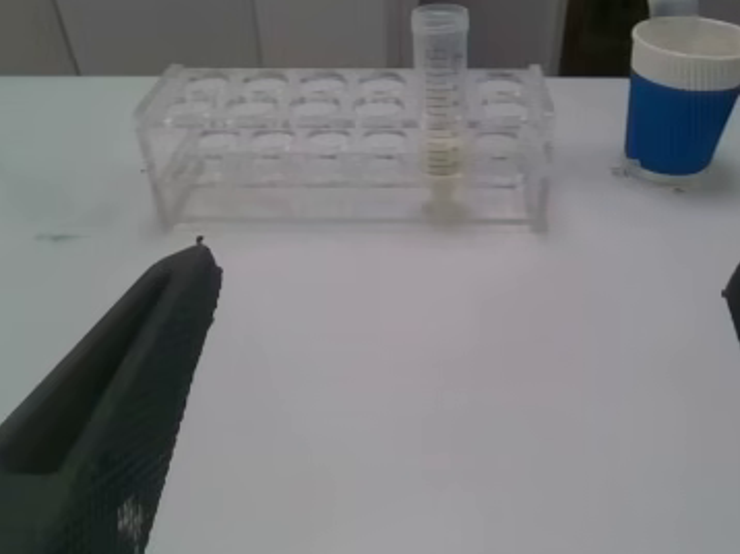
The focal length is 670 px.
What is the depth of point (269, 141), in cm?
39.5
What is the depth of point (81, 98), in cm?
57.1
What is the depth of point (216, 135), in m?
0.396
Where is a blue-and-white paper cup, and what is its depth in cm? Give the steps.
Position in the image: (666, 135)
Opposite edges: (687, 177), (699, 17)
Span in pixels = sqrt((699 - 687)^2 + (177 - 17)^2) = 160 px
Actual span ≈ 10.4 cm
Depth = focal length * actual span / span in pixels = 670 * 10.4 / 160 = 43.5 cm
